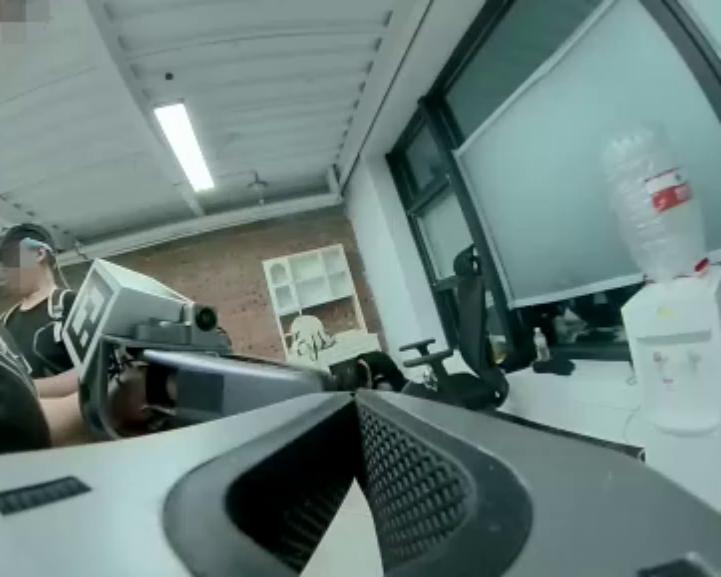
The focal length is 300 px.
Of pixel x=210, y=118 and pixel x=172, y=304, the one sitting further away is pixel x=210, y=118.
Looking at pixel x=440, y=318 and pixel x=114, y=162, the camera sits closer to pixel x=114, y=162.
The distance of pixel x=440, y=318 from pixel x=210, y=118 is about 2.8 m.
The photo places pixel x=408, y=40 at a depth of 1.5 m.
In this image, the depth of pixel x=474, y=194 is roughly 2.1 m.
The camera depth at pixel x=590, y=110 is 1.1 m.
